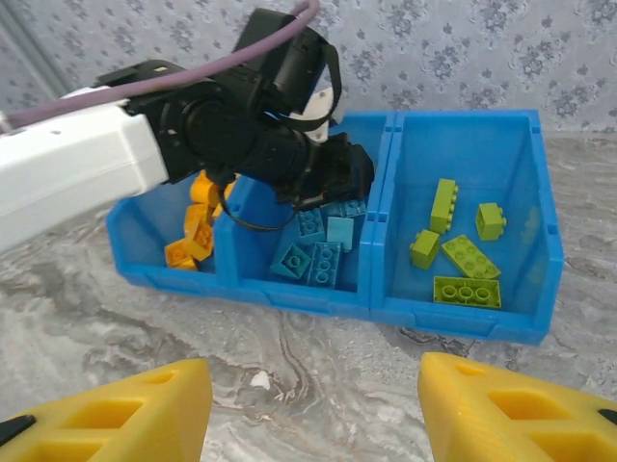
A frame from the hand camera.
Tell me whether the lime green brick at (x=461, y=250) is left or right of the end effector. right
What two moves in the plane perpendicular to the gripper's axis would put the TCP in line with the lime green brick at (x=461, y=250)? 17.2 centimeters right and 13.0 centimeters down
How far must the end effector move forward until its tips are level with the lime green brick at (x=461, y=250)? approx. 30.7 centimeters
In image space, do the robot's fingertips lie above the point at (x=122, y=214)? no
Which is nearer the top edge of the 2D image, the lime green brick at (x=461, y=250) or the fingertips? the lime green brick at (x=461, y=250)
